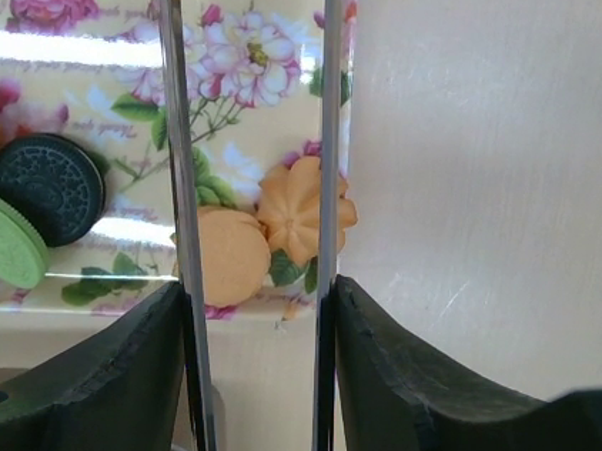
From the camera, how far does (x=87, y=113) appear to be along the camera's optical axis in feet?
0.732

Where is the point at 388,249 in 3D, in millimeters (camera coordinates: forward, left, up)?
(248, -38, -10)

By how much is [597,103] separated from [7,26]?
0.783 feet

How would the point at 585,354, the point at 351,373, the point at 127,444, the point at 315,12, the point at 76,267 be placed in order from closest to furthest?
the point at 127,444
the point at 351,373
the point at 315,12
the point at 76,267
the point at 585,354

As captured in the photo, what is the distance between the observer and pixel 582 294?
257 mm

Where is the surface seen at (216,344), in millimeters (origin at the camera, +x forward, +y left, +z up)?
(257, 39, -54)

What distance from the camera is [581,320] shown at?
0.260 meters

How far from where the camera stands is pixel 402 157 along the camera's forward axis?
0.778ft

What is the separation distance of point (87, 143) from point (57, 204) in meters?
0.028

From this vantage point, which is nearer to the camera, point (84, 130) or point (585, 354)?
point (84, 130)

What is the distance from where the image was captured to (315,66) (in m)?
0.224

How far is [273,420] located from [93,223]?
125 mm

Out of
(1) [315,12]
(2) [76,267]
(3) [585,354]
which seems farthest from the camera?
(3) [585,354]

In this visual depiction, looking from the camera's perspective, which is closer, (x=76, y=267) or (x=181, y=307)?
(x=181, y=307)

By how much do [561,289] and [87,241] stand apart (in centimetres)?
21.0

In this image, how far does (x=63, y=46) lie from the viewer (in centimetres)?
21.6

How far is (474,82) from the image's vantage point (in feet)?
0.756

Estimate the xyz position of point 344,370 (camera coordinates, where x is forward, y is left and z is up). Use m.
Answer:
(0.130, -0.010, -0.033)

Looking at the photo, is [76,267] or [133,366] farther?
[76,267]

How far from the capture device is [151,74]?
0.221 meters

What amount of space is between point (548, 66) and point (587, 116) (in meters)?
0.027

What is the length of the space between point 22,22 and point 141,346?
17.1 cm

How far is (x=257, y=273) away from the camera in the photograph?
227 mm
